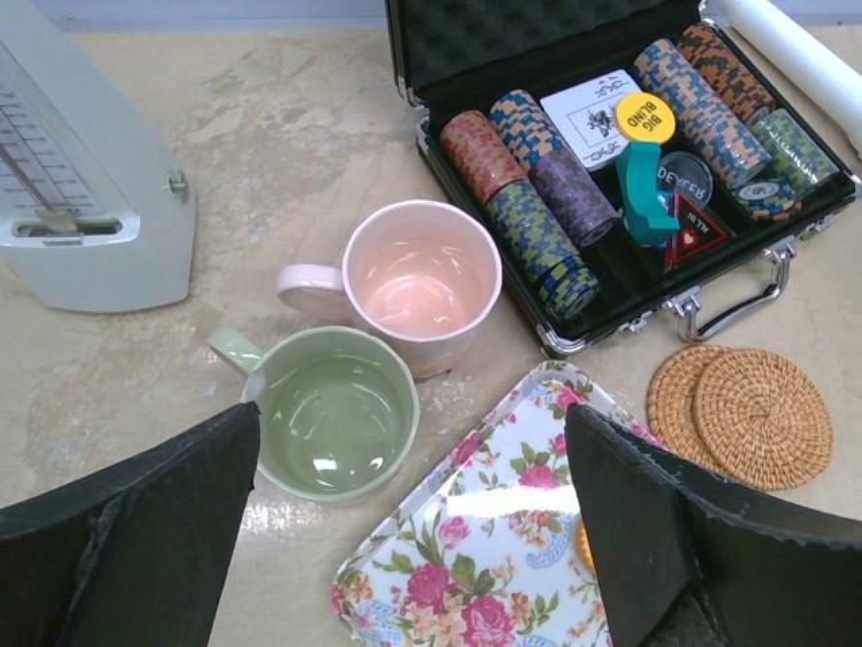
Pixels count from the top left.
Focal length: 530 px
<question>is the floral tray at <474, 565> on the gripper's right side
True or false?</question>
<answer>true</answer>
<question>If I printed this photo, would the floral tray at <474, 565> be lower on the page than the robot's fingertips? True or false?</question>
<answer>true</answer>
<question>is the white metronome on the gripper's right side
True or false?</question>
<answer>false</answer>
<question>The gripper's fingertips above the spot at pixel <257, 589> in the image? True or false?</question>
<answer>true</answer>
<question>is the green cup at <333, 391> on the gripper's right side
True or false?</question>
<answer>false</answer>
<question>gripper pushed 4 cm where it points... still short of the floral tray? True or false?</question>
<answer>false</answer>
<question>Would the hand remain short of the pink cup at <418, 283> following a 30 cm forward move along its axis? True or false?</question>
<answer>false</answer>
